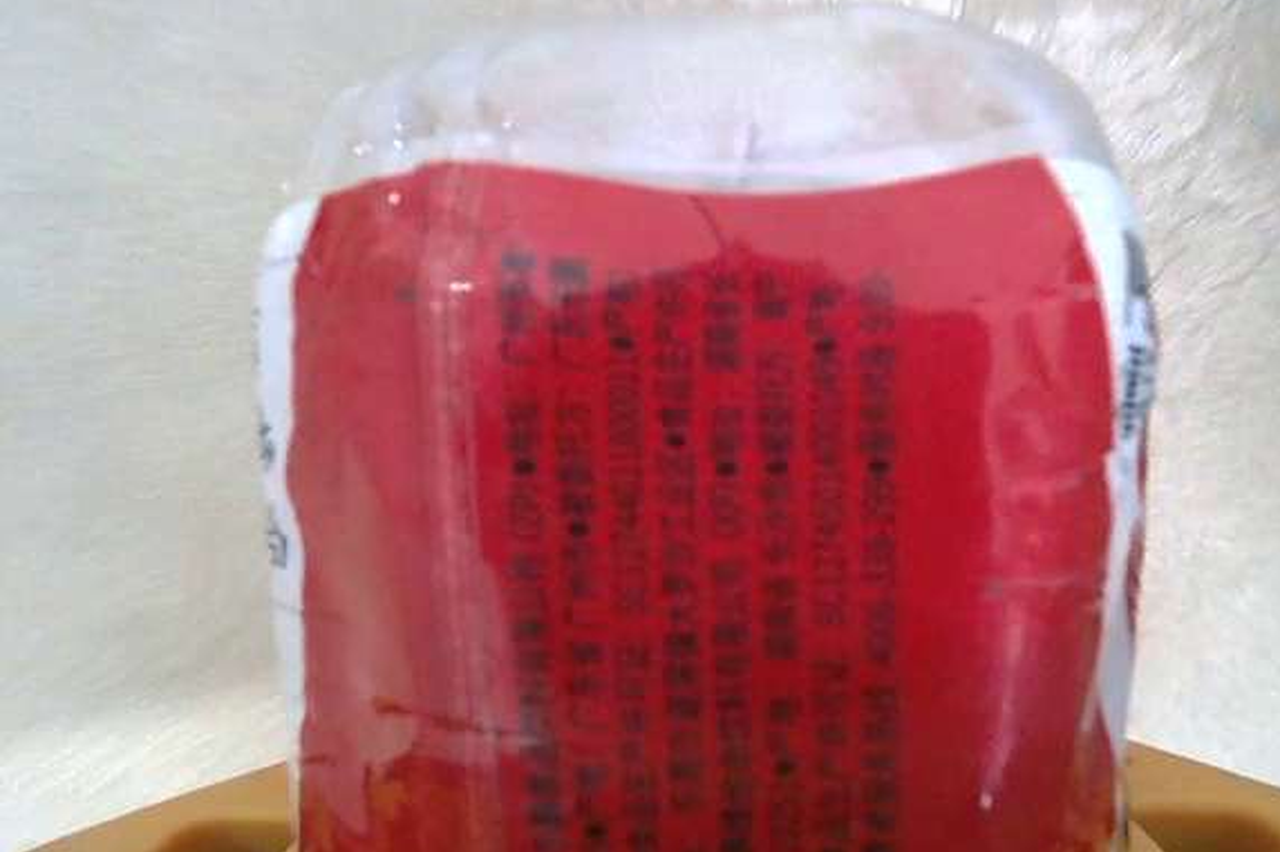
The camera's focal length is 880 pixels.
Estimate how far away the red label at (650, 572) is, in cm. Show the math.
True size ≈ 5.1 cm
Endpoints: (305, 574), (1104, 571)
Size in the image = √((1104 − 305)² + (574 − 571)²) = 799 px
Distance = focal length × true size ÷ size in the image = 880 × 5.1 ÷ 799 = 5.6 cm
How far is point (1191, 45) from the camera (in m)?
0.15
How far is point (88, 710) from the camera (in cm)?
11.6
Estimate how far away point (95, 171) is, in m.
0.12
